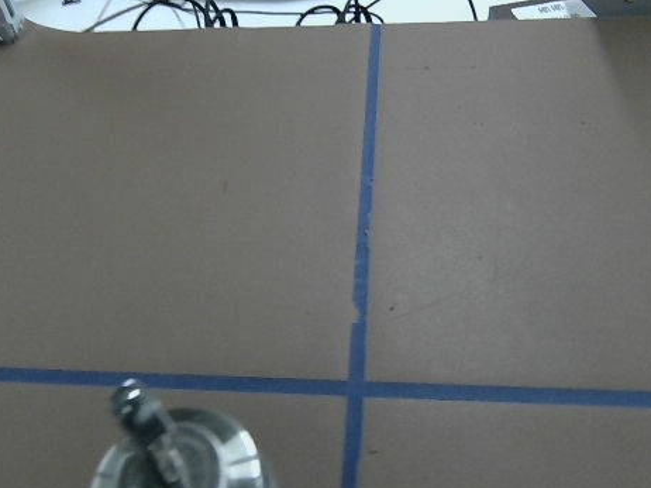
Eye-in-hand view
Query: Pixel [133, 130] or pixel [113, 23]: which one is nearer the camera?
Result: pixel [133, 130]
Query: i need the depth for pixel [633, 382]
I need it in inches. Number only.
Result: 15
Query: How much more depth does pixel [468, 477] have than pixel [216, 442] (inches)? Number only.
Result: 6
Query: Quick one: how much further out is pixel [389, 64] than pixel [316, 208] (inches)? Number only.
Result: 4
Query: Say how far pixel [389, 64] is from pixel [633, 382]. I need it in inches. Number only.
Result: 14
